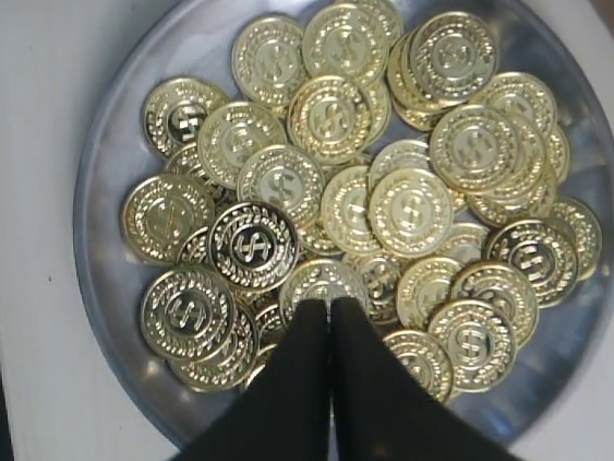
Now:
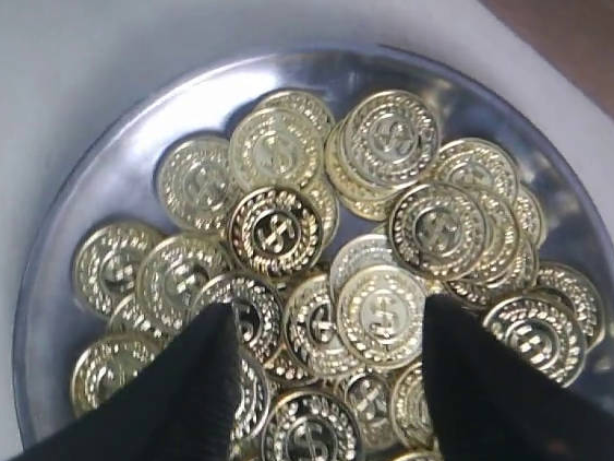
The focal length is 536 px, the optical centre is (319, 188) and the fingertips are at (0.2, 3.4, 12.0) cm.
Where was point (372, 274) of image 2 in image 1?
[409, 175]
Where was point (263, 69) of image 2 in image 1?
out of view
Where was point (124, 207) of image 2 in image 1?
[199, 64]
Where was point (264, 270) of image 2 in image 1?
[314, 150]
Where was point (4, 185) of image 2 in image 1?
[88, 20]
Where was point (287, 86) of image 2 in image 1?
out of view
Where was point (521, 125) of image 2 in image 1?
[573, 71]
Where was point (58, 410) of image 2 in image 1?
[109, 227]
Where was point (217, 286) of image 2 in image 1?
[270, 154]
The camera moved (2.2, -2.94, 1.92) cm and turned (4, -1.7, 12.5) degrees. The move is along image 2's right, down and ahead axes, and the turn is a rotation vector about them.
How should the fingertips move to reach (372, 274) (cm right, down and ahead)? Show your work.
In image 1: (409, 175)
Lens distortion: small
With the camera's turn undone = (409, 175) rotated by (-4, 1.7, -12.5) degrees = (424, 191)
Shift in y = 191 − 274 = -83 px
Pixels from centre = 191 − 188 = 3 px
Depth = (focal length × move down − pixels from centre × move ahead) ÷ shift = (536 × (-2.94) − 3 × 1.92) ÷ (-83) = (-1575.84 − 5.76) ÷ (-83) = -1581.6 ÷ (-83) = 19.1 cm
Right of the camera = (x − centre x) × depth ÷ focal length = (372 − 319) × 19.1 ÷ 536 = 1.9 cm
Down from the camera = (y − centre y) × depth ÷ focal length = (274 − 188) × 19.1 ÷ 536 = 3.1 cm
Offset = (right, down, depth) − fingertips = (1.9, 3.1, 19.1) − (0.2, 3.4, 12.0) = (1.7, -0.3, 7.1) cm
Would closing now pinch that exact spot? no
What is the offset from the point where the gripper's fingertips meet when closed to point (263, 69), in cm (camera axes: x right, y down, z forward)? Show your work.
In image 1: out of view, so can't triangulate
Depth by eye ≈ 19.7 cm
Right of the camera = (x − centre x) × depth ÷ focal length = (263 − 319) × 19.7 ÷ 536 = -2.1 cm
Down from the camera = (y − centre y) × depth ÷ focal length = (69 − 188) × 19.7 ÷ 536 = -4.4 cm
Offset = (right, down, depth) − fingertips = (-2.1, -4.4, 19.7) − (0.2, 3.4, 12.0) = (-2.3, -7.8, 7.7) cm
Would closing now pinch that exact spot? no
